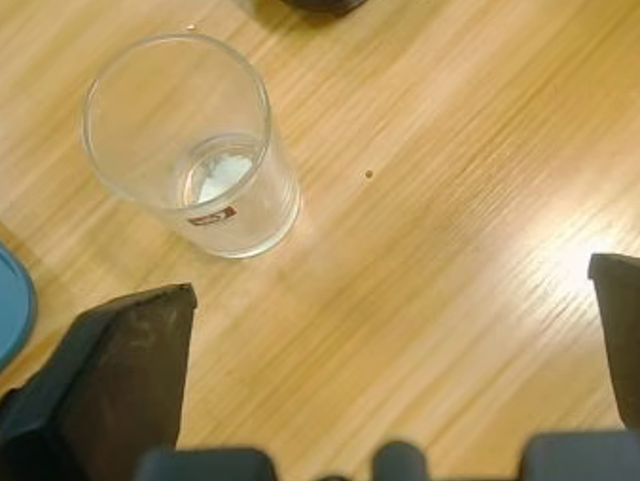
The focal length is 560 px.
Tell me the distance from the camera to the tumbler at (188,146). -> Measured from the camera, the tumbler at (188,146) is 12.2 inches away.
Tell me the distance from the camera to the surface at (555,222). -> Measured from the camera, the surface at (555,222) is 11.0 inches away.
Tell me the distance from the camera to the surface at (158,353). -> Measured from the camera, the surface at (158,353) is 4.3 inches away.
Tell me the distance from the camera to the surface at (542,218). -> Measured from the camera, the surface at (542,218) is 11.0 inches away.
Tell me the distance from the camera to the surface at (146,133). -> Measured from the camera, the surface at (146,133) is 11.3 inches away.
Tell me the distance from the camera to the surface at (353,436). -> Measured from the camera, the surface at (353,436) is 10.4 inches away.
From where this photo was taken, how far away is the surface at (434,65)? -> From the lens, the surface at (434,65) is about 12.2 inches away.
